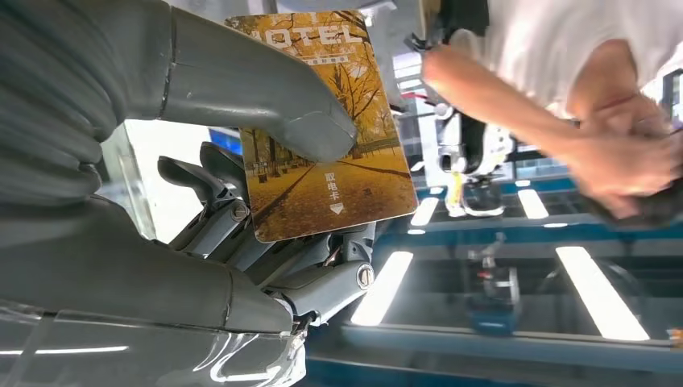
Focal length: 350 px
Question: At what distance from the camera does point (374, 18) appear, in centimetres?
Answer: 348.5 centimetres

